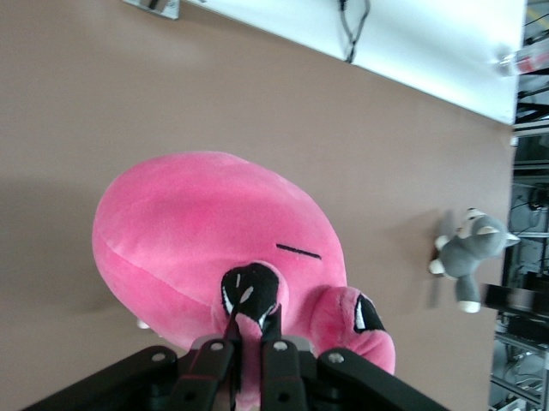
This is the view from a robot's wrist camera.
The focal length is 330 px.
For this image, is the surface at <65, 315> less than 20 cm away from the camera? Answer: No.
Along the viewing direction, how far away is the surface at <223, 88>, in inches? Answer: About 23.0 in.
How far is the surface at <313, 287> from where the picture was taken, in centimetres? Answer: About 17.9 cm.
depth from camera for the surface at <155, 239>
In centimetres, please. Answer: About 17.5 cm.
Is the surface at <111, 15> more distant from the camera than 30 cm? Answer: Yes.
